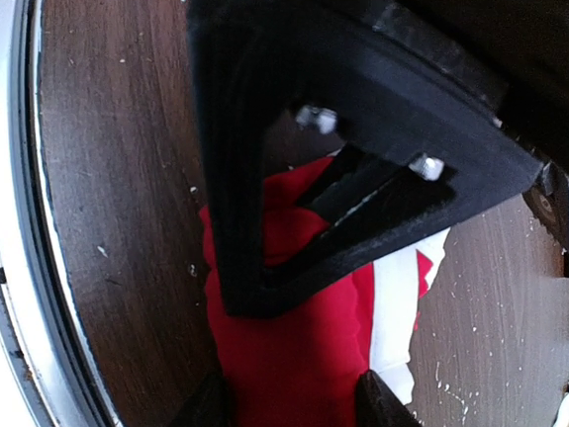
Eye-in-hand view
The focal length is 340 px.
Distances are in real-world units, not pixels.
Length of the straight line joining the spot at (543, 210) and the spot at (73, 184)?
Around 16.8 cm

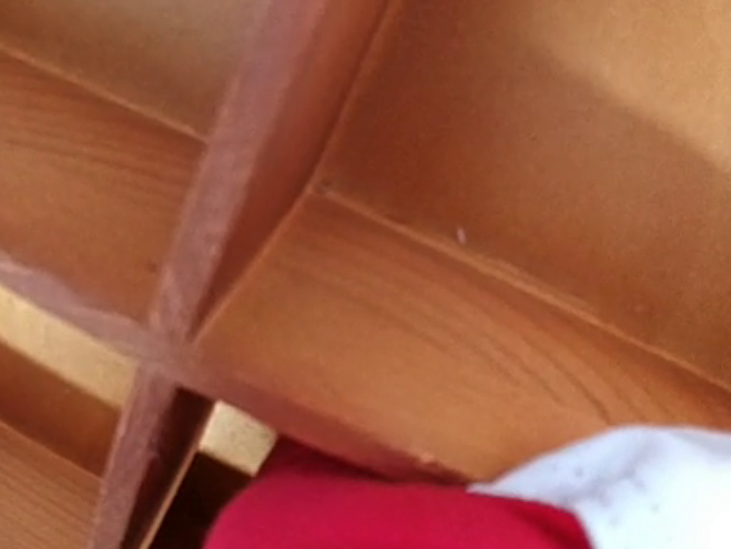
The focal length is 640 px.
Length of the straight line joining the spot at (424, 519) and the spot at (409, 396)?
Around 1.7 cm

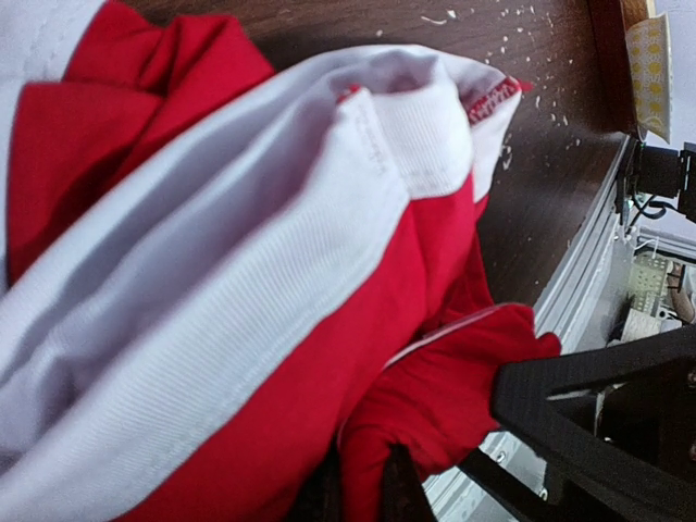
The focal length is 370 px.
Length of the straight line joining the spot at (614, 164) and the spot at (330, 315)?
Around 37.6 cm

